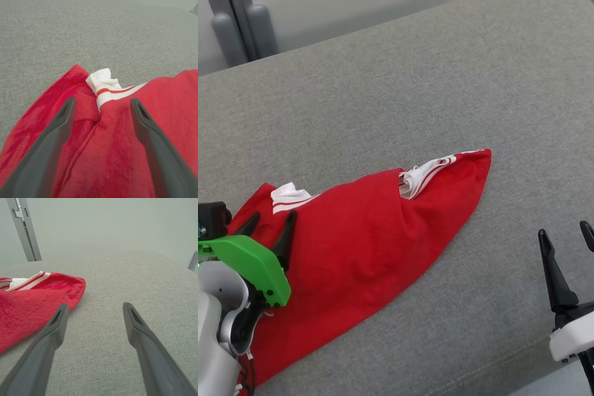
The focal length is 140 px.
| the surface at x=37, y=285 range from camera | 21 centimeters |
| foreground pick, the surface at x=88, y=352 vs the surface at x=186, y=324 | The surface at x=88, y=352 |
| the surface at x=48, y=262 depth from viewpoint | 41 centimeters |
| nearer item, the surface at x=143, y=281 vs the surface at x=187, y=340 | The surface at x=187, y=340 |
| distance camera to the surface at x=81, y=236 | 70 centimeters |
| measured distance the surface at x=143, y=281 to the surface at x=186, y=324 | 13 centimeters |
